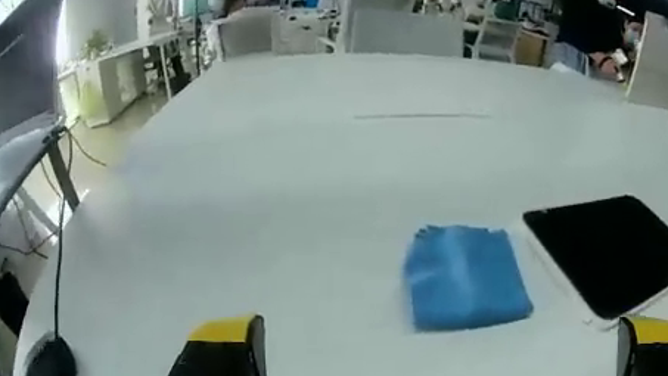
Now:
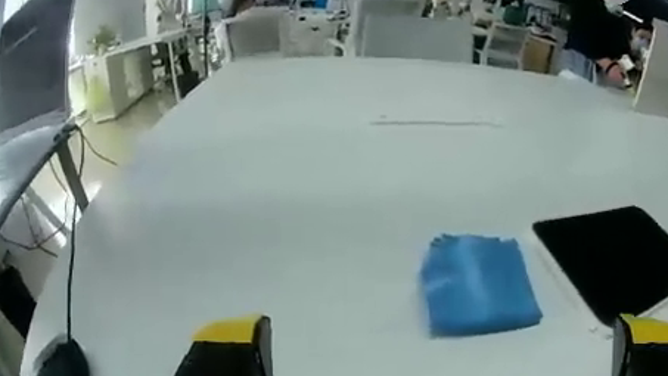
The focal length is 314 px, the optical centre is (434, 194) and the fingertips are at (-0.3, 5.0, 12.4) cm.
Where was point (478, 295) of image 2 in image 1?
[464, 287]
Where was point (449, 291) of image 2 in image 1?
[433, 283]
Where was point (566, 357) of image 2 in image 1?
[560, 351]
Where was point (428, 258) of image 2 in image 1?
[412, 250]
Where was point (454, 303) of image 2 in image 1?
[439, 296]
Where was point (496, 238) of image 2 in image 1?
[484, 228]
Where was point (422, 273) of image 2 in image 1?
[406, 266]
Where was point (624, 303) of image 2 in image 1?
[620, 294]
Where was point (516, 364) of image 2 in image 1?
[507, 359]
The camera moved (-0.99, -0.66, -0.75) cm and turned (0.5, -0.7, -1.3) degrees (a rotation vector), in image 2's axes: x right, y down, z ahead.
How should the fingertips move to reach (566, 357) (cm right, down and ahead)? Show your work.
In image 1: (560, 351)
Lens distortion: too large to triangulate
Depth ≈ 22.8 cm
Right of the camera ≈ 11.6 cm
Down from the camera ≈ 14.2 cm
Offset = (right, down, depth) - fingertips = (11.6, 14.2, 22.8) - (-0.3, 5.0, 12.4) = (11.9, 9.2, 10.4) cm
Would closing now pinch that exact spot? no
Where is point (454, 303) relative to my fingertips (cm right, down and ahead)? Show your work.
In image 1: (439, 296)
Lens distortion: too large to triangulate
Depth ≈ 24.8 cm
Right of the camera ≈ 1.7 cm
Down from the camera ≈ 9.0 cm
Offset = (right, down, depth) - fingertips = (1.7, 9.0, 24.8) - (-0.3, 5.0, 12.4) = (2.0, 4.0, 12.4) cm
Would closing now pinch that exact spot? no
